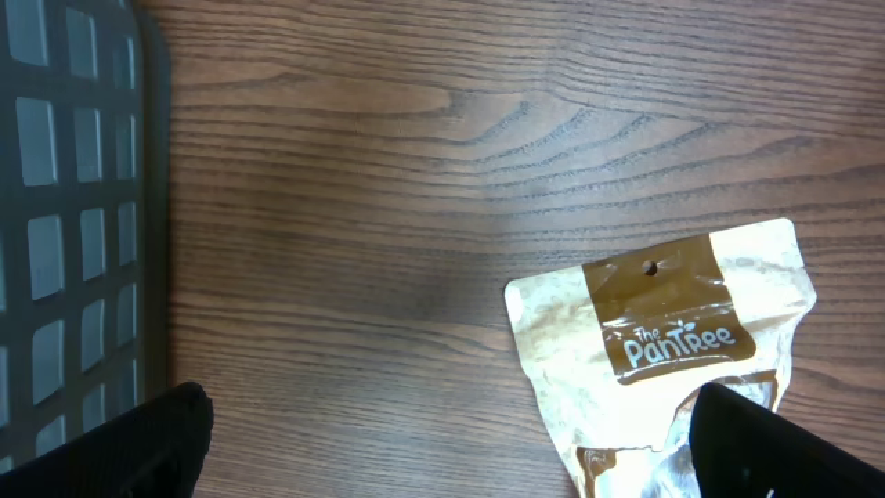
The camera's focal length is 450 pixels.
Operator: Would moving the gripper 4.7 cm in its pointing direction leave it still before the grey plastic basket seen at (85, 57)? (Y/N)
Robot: Y
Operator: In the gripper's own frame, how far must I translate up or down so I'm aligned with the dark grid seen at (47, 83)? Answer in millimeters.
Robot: Shift 58 mm up.
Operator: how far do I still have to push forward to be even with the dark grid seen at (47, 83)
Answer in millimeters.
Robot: 76 mm along the approach axis.
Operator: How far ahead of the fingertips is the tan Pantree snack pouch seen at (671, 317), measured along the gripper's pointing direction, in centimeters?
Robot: Around 14 cm forward.
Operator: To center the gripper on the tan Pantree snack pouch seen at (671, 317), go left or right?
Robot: The answer is right.
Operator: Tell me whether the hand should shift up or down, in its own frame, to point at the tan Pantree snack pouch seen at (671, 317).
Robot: The gripper should go down.
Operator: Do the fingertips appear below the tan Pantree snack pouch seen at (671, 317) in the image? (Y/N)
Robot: Y.
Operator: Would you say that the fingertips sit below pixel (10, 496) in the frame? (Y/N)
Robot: N.
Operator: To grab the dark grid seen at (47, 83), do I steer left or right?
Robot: Left, no doubt.
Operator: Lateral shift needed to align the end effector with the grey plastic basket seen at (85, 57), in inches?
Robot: From here, 5 in left.
